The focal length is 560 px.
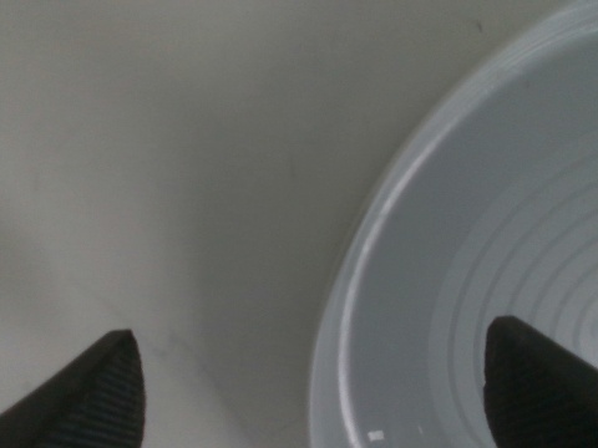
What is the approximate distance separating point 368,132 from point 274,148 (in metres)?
0.022

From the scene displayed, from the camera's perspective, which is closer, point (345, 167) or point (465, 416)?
point (345, 167)

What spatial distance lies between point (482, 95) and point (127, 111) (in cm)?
8.0

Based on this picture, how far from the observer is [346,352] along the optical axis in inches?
5.65

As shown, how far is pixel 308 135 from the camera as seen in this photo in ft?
0.418

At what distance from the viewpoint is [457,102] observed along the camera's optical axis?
132mm

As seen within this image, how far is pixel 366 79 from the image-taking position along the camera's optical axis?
0.127 m

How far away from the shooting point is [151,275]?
129 mm

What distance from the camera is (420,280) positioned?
0.142 meters

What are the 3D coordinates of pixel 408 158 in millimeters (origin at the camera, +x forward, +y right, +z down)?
(133, 26, -15)

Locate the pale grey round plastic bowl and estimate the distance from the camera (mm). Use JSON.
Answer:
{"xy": [523, 249], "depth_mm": 144}

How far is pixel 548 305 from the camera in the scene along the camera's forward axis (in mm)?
150

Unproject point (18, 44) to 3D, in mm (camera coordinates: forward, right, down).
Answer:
(113, -55, -36)

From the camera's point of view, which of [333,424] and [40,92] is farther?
[333,424]

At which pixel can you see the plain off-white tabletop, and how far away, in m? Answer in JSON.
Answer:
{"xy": [87, 148], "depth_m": 0.120}

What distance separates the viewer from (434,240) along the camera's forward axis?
0.140 metres

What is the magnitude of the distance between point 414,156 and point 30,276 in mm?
90

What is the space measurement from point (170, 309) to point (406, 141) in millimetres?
68
